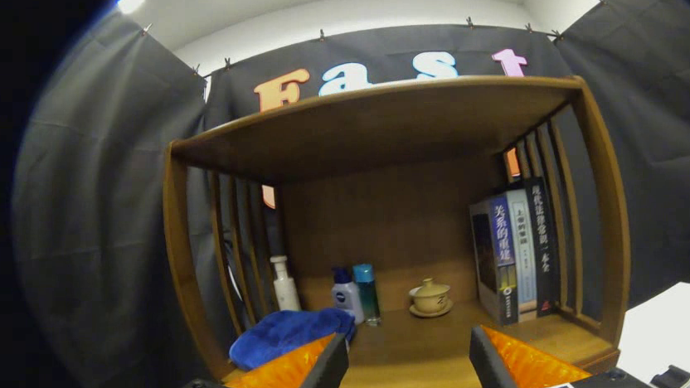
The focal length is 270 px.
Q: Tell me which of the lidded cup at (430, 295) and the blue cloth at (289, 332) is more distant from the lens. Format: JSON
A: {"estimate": "lidded cup"}
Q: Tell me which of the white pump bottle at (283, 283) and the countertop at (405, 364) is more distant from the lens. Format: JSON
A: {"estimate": "white pump bottle"}
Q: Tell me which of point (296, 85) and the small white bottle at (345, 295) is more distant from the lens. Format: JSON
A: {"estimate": "point (296, 85)"}
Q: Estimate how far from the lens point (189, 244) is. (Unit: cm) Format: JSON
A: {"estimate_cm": 35.6}
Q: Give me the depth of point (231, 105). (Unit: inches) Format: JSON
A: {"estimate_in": 49.0}
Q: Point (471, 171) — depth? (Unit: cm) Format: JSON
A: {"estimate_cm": 58.4}
